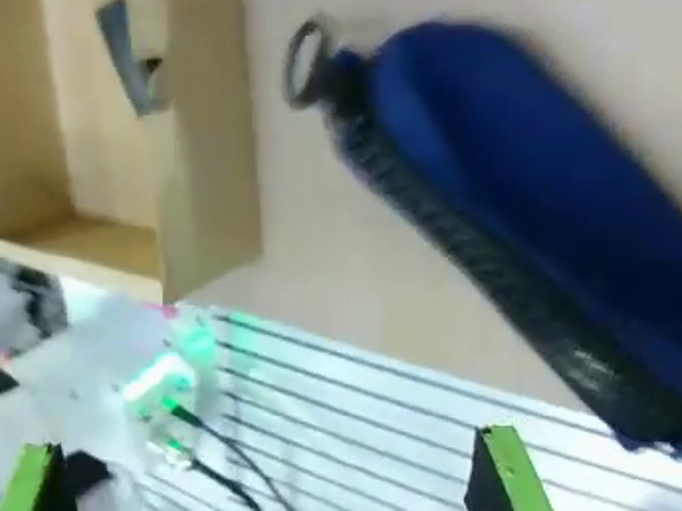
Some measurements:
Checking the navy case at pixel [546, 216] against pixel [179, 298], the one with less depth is the navy case at pixel [546, 216].
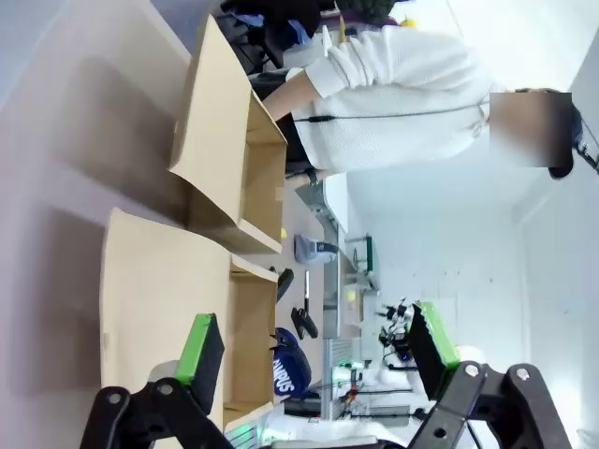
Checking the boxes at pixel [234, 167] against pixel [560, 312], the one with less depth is the boxes at pixel [234, 167].
